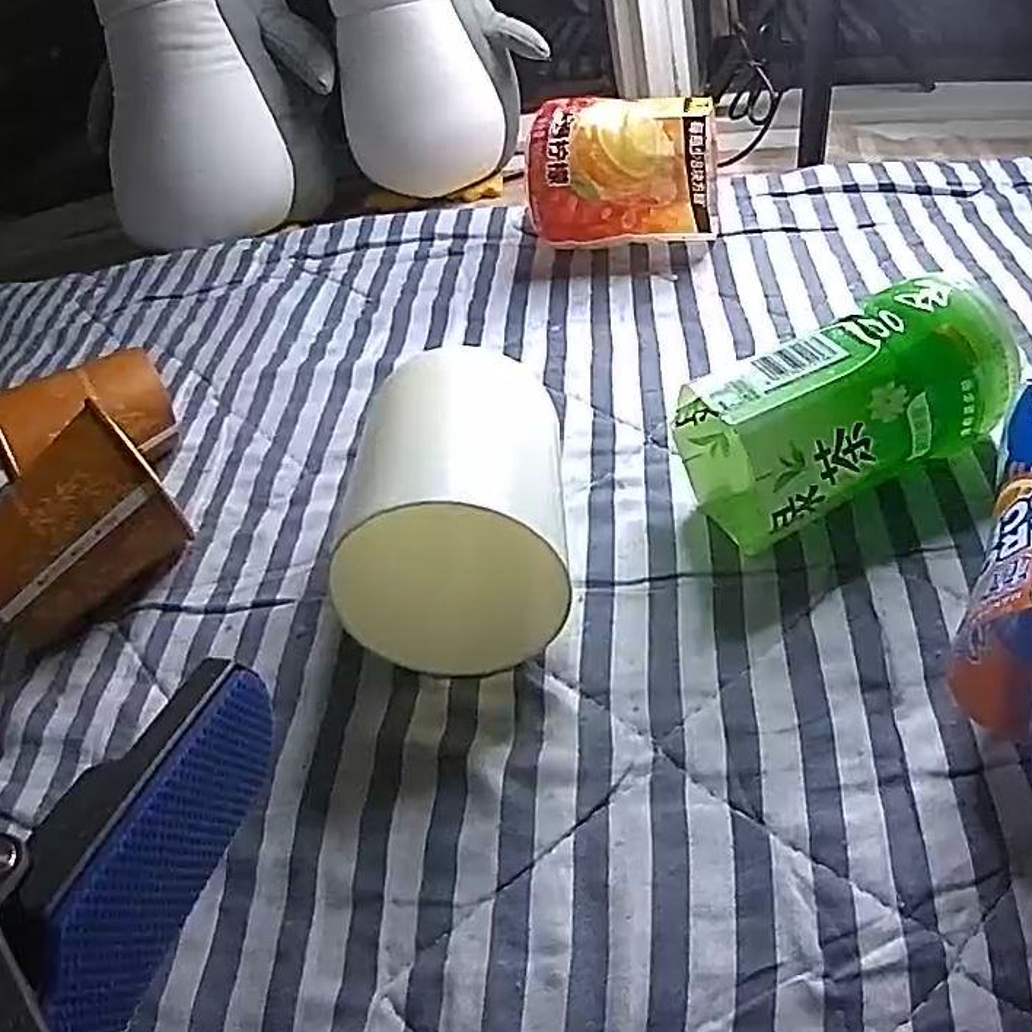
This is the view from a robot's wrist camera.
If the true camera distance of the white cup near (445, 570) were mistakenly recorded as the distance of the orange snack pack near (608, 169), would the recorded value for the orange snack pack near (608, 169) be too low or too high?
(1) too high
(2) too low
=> (2) too low
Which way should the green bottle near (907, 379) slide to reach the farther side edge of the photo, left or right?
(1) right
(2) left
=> (2) left
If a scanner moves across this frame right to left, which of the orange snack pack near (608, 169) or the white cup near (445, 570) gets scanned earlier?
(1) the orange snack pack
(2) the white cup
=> (1) the orange snack pack
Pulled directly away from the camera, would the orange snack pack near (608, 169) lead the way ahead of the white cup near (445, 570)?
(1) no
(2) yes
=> (2) yes
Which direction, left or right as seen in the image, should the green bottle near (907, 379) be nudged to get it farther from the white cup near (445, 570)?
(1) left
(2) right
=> (2) right
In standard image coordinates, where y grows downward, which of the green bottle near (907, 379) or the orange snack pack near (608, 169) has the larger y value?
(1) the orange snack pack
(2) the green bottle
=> (2) the green bottle
